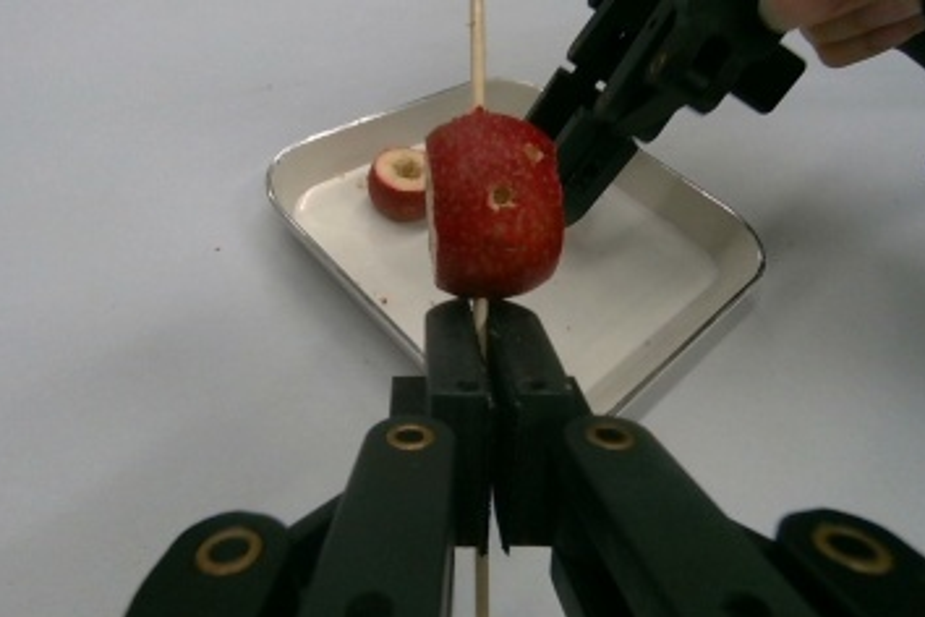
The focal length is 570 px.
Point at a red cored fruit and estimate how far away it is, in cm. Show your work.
Position in the image: (497, 194)
Endpoints: (495, 113), (495, 296)
Size in pixels = 296 − 113 = 183 px
Physical size ≈ 3.0 cm
Depth = focal length × physical size / size in pixels = 570 × 3.0 / 183 = 9.3 cm
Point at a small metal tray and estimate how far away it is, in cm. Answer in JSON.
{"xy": [662, 262], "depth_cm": 22.6}
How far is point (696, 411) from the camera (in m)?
0.186
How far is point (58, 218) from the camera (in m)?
0.204
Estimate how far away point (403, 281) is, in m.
0.202
